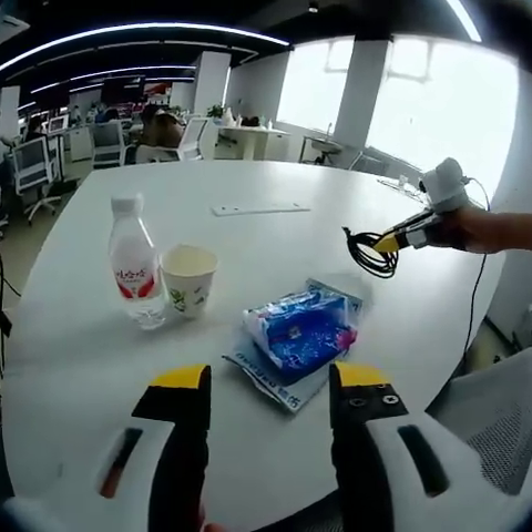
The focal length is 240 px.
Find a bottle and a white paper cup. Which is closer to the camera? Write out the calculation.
Bottle: at (132, 249), depth ≈ 20.2 cm
White paper cup: at (188, 266), depth ≈ 29.6 cm
Comparison: 20.2 < 29.6
Closer: bottle
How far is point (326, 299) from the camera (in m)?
0.320
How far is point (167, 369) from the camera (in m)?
0.234
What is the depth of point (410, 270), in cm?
51.6
